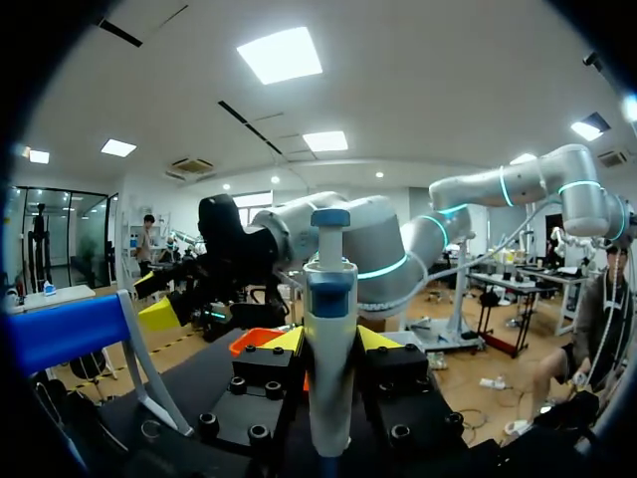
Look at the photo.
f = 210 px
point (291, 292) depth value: 252 cm.
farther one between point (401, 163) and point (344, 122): Point (401, 163).
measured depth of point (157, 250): 347 cm.
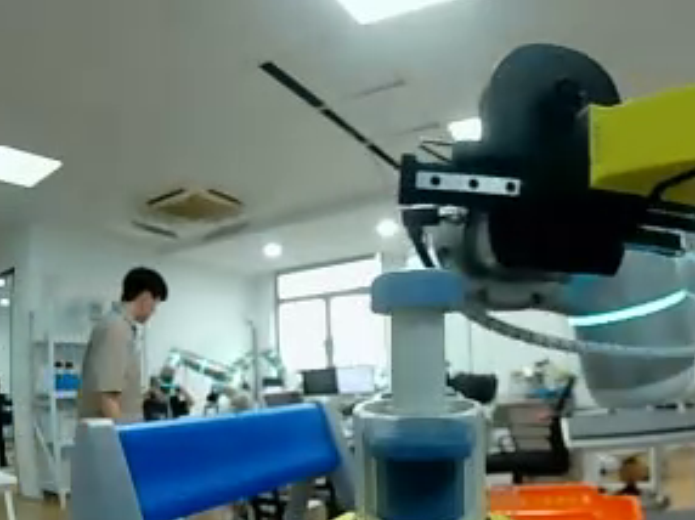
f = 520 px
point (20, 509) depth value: 334 cm.
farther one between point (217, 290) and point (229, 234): Point (217, 290).
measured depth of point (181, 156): 354 cm.
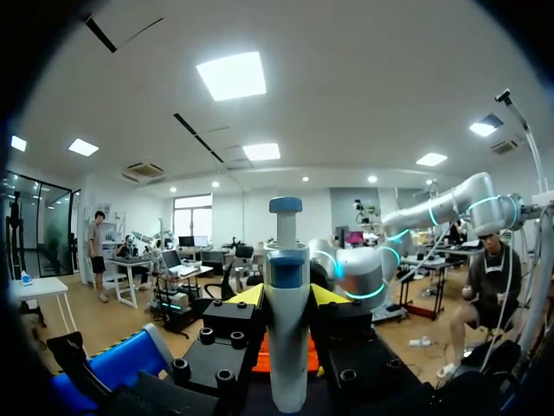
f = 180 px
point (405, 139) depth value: 249 cm.
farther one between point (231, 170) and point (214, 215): Point (214, 215).
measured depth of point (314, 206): 544 cm.
